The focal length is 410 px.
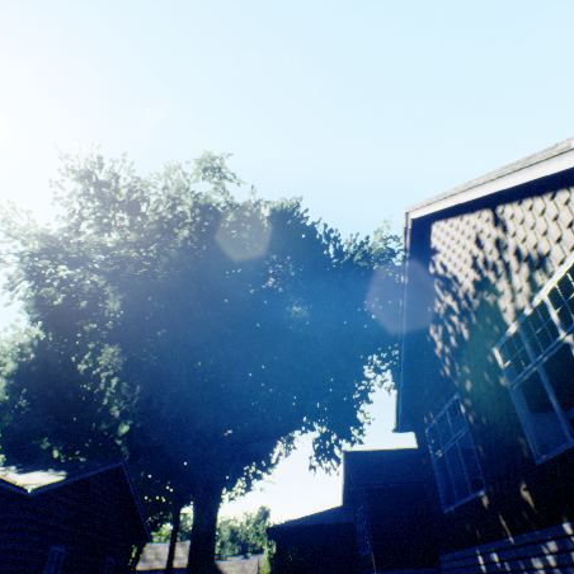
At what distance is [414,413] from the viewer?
12664 mm

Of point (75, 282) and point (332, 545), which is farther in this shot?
point (332, 545)

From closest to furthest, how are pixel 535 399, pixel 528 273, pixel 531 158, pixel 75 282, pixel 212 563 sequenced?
pixel 531 158, pixel 528 273, pixel 535 399, pixel 75 282, pixel 212 563

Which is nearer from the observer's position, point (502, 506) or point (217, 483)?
point (502, 506)

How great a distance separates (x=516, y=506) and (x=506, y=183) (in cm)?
560

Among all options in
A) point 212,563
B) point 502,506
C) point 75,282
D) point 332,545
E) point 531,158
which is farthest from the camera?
point 332,545

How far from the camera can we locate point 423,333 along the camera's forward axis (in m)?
11.6

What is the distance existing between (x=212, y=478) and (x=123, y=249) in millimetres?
16037

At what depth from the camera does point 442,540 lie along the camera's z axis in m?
10.7

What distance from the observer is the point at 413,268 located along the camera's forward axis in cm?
1176

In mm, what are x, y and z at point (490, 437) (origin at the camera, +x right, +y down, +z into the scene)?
(4015, 2941, 7956)

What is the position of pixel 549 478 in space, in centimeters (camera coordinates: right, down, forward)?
(403, 292, 620)

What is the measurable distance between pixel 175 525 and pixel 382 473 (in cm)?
2757

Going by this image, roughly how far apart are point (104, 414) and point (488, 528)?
19.5 m

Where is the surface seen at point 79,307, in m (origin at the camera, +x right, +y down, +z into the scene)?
(-12.25, 1.16, 25.08)

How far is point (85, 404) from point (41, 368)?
9.69 feet

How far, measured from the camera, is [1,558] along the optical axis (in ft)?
38.4

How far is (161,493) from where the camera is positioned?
195 feet

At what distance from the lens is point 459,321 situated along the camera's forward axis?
9.18m

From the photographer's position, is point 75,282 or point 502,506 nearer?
point 502,506

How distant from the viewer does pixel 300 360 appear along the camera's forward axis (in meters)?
29.9

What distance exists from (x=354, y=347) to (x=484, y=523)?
20317 millimetres

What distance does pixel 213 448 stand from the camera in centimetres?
2435
